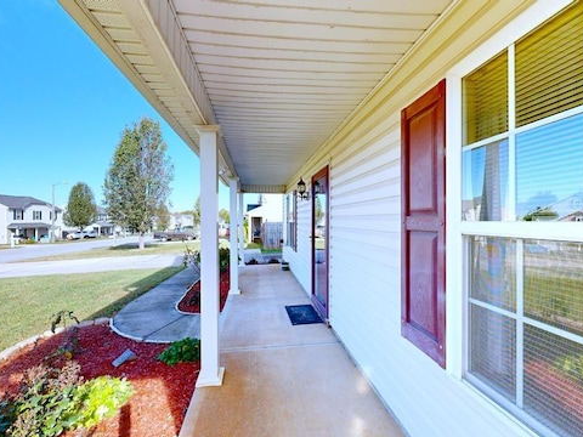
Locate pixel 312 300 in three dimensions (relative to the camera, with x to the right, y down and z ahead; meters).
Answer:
(0.37, 1.51, 5.40)

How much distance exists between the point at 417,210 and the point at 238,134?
2.64 meters

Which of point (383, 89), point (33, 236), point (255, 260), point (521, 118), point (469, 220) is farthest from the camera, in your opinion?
point (33, 236)

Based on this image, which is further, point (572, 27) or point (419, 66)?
point (419, 66)

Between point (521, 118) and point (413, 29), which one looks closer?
point (521, 118)

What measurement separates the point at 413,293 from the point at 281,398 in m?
1.48

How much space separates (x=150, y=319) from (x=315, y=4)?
4.82m

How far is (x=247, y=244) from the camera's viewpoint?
67.9 ft

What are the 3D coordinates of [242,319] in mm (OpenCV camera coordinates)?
(-788, 1587, 4523)

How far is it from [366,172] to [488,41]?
1594mm

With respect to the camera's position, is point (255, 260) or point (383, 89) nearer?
point (383, 89)

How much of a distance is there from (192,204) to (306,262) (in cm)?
4448

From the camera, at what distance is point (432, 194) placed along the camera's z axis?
1824 mm

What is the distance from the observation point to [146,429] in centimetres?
213

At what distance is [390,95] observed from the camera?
7.78 ft

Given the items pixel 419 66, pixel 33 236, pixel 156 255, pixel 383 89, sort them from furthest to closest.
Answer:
pixel 33 236
pixel 156 255
pixel 383 89
pixel 419 66

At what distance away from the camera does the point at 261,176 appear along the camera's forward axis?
787 centimetres

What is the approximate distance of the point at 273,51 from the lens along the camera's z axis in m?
1.90

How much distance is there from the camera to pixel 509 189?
134cm

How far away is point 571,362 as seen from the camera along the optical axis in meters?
1.10

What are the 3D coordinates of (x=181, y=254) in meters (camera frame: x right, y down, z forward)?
(-6.20, 2.00, 15.97)

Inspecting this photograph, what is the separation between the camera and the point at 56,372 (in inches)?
92.8

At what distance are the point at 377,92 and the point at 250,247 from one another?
55.5 ft
